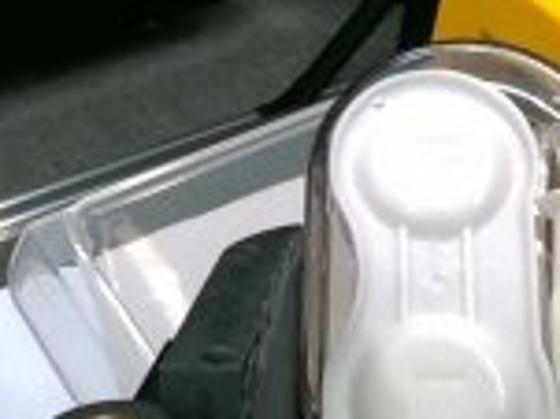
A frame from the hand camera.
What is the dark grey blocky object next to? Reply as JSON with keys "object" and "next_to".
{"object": "dark grey blocky object", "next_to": "white case with two round sections"}

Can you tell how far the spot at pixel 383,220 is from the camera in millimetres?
88 millimeters

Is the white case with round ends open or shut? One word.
Shut

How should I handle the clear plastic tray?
Gently by its rim, without bending it.

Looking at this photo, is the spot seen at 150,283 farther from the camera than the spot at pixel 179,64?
No

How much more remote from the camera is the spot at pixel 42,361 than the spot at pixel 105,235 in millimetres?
314 millimeters

